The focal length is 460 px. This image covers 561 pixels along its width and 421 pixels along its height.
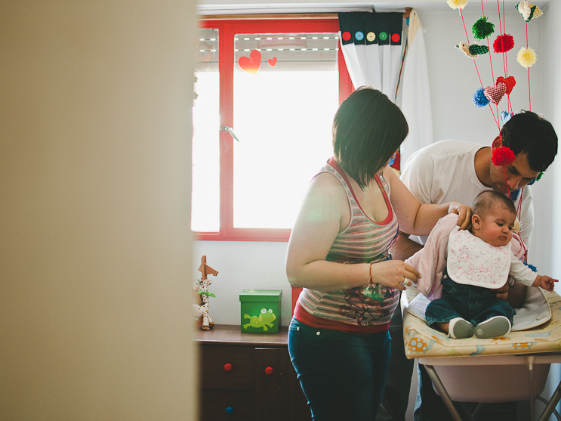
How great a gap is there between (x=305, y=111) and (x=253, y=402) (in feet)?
5.67

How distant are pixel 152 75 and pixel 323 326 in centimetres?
105

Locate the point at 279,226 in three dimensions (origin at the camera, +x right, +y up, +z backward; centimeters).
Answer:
(0, -10, -291)

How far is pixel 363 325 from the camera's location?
122 cm

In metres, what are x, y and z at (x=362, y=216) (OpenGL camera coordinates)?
(0.21, -0.02, -1.16)

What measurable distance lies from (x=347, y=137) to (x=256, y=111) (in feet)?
6.04

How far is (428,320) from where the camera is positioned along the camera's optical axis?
5.05ft

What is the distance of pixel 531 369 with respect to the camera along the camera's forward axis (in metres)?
1.37

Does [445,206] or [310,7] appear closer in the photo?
[445,206]

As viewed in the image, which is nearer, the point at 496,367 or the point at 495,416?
the point at 496,367

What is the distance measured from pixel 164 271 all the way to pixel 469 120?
279 cm

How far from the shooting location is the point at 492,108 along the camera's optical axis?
2.65m

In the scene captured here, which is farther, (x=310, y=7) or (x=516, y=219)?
(x=310, y=7)

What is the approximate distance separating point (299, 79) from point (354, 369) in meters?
2.10

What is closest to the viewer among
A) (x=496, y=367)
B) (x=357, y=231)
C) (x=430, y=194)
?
(x=357, y=231)

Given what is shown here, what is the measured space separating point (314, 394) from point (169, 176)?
1.11 meters

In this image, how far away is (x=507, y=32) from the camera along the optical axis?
2.64 m

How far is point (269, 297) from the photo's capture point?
261 cm

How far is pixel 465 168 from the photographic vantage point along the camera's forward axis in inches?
67.9

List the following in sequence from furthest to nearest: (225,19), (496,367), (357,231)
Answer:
(225,19)
(496,367)
(357,231)

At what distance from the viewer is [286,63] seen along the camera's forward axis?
2.87m

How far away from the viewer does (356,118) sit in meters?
1.13

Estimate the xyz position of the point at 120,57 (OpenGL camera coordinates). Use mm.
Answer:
(-73, 70, -211)
